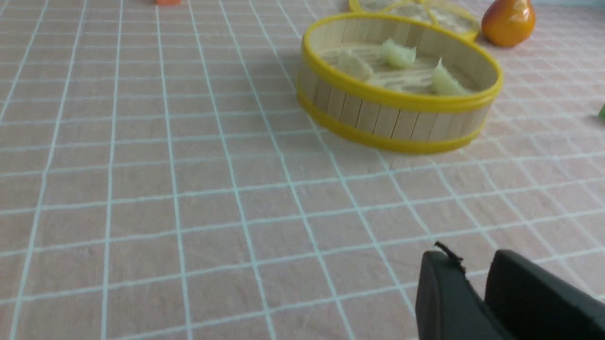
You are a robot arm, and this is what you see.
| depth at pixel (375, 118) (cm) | 40.8 |
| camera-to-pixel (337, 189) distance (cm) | 37.2 |
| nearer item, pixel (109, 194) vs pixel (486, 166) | pixel (109, 194) |
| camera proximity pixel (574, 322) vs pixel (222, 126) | pixel (574, 322) |
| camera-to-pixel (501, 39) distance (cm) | 68.2 |
